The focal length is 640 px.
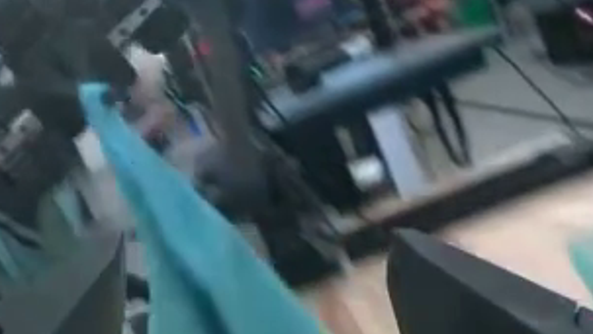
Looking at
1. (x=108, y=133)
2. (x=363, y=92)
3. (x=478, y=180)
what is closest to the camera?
(x=108, y=133)

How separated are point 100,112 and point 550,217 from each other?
1.657 feet

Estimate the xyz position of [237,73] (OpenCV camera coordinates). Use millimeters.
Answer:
(-72, -111, 747)

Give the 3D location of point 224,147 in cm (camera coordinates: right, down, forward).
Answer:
(-8.8, -2.3, 74.5)

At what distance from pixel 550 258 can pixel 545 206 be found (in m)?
0.13

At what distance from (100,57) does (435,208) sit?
487mm

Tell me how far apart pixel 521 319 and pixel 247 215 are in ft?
2.27

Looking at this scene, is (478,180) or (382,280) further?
(478,180)

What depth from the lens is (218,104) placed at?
74.8 centimetres

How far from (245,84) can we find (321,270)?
0.776 ft

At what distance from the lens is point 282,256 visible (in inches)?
30.33

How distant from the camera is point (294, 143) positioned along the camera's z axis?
3.846 feet

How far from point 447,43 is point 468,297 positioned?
1183 millimetres

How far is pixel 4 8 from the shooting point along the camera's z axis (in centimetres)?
43.7

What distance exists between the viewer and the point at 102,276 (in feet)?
0.28

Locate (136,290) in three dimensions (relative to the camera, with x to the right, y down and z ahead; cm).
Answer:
(-19.8, 15.1, 76.3)

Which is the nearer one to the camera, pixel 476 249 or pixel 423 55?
pixel 476 249

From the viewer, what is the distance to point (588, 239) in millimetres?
482

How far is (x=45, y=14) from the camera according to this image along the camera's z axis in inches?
17.76

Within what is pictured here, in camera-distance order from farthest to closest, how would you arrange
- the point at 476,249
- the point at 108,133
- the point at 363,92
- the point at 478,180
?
the point at 363,92
the point at 478,180
the point at 476,249
the point at 108,133

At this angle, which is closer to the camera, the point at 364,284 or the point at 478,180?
the point at 364,284

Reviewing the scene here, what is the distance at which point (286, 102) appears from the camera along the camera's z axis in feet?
4.19

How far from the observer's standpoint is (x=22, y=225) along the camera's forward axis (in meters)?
0.72
